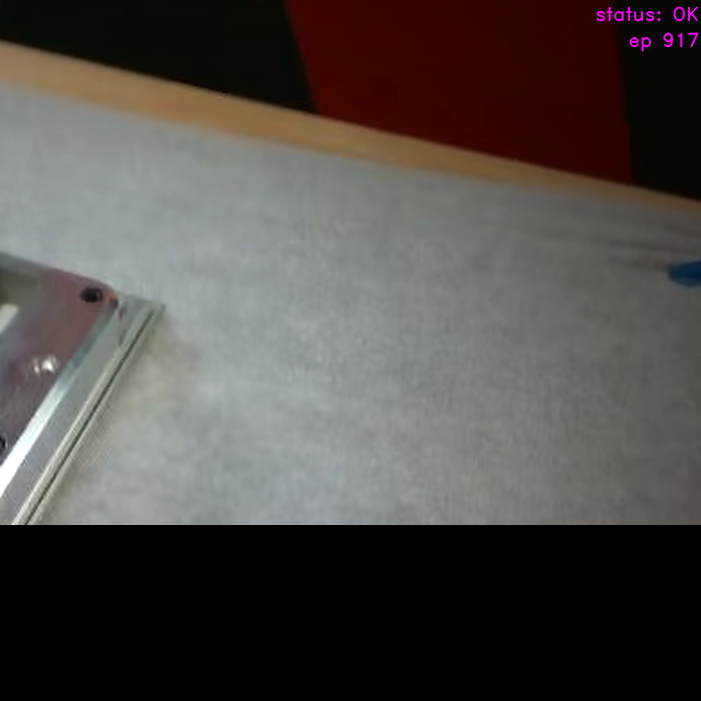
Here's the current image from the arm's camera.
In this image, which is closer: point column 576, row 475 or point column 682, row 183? point column 576, row 475
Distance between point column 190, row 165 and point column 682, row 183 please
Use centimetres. 56.9 centimetres
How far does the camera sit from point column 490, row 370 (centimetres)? 58.3 centimetres
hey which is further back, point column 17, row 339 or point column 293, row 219 point column 293, row 219
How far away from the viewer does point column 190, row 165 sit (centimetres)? 68.1 centimetres
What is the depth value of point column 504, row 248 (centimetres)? 66.1 centimetres
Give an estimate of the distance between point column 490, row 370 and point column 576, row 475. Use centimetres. 7.6 centimetres
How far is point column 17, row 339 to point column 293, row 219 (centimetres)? 21.8 centimetres
